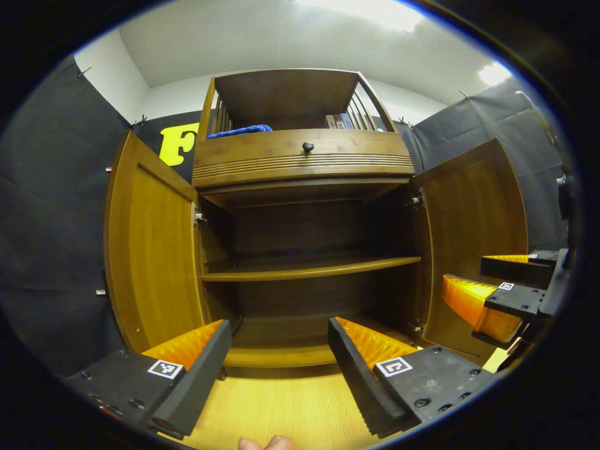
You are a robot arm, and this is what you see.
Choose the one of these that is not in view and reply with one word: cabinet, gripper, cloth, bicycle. Bicycle
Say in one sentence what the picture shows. It shows a fisheye view of an open wooden cabinet with black and orange gripper jaws in front of it.
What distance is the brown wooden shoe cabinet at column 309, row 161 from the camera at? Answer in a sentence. The estimated depth of the brown wooden shoe cabinet at column 309, row 161 from the camera is 43.7 cm.
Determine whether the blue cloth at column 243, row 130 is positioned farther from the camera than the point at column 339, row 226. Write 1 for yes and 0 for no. 0
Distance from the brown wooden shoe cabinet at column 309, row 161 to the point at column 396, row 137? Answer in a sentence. The vector from the point at column 396, row 137 to the brown wooden shoe cabinet at column 309, row 161 has a length of 27.5 cm.
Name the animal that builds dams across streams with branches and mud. The beaver
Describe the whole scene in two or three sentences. A brown wooden cabinet stands with both doors wide open, showing empty shelves inside, and a blue cloth lies in the open section at the top. Black gripper jaws with orange parts and printed markers reach in from the lower edges of the round, fisheye view. Dark sheeting covers the walls around it, and a yellow letter shape is visible behind the cabinet on the left.
